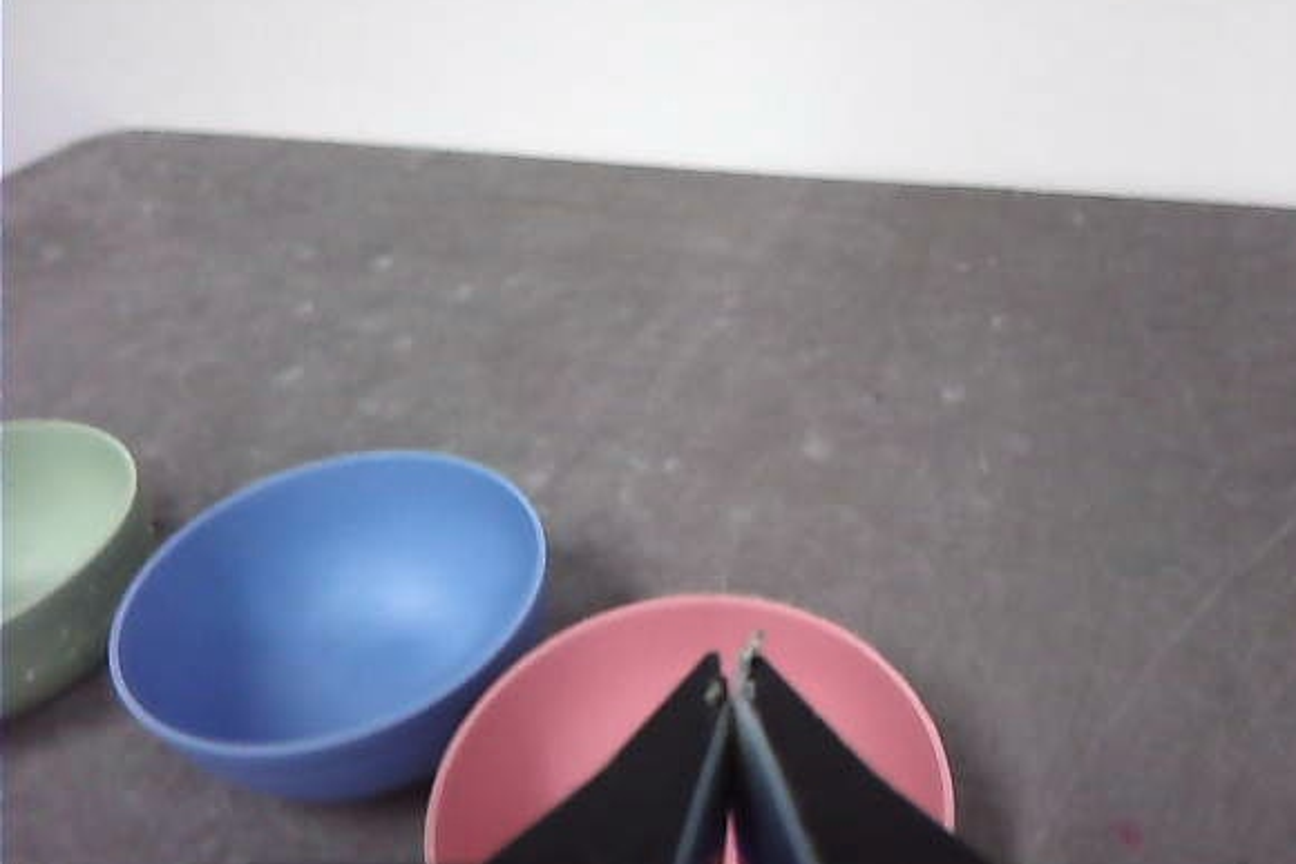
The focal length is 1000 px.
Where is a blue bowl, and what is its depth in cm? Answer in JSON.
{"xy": [309, 637], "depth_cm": 41.7}
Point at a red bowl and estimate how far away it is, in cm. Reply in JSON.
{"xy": [548, 726], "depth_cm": 33.6}
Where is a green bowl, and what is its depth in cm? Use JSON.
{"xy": [81, 496], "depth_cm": 44.8}
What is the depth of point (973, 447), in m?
0.52
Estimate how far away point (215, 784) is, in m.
0.38
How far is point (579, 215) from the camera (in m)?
0.76
